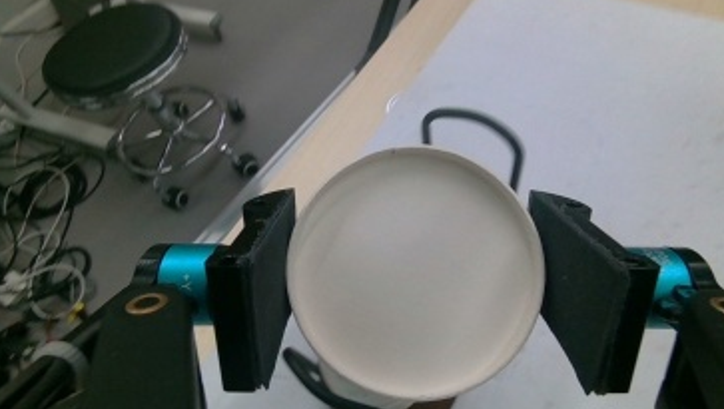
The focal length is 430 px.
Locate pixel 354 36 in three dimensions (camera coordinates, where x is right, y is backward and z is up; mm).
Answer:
(-25, -1482, 566)

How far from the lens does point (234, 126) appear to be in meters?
1.349

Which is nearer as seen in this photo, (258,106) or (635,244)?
(635,244)

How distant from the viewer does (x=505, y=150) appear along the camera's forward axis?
407 mm

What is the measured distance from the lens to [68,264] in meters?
1.173

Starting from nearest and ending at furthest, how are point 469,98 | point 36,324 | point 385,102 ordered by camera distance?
point 469,98 < point 385,102 < point 36,324

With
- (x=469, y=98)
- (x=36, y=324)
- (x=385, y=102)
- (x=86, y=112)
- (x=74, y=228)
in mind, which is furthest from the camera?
(x=86, y=112)

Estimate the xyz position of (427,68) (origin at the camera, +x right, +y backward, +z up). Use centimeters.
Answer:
(7.3, -47.8, 14.9)

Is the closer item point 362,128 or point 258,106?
point 362,128

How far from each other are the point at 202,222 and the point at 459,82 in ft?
3.041

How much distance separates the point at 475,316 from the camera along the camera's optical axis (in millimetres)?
85

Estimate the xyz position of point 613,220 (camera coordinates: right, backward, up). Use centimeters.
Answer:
(21.1, -35.5, -1.3)

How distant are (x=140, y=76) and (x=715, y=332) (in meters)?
1.035

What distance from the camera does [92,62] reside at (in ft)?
3.088

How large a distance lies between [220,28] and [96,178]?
695 mm

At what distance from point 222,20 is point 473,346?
5.661 ft

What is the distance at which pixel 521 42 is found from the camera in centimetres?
47.8

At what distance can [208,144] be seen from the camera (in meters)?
1.167

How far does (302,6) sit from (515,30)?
1.302 m

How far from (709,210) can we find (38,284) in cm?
140.9

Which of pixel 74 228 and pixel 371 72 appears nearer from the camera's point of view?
pixel 371 72

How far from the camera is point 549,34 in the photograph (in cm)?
47.9

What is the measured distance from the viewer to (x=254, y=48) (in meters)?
1.527
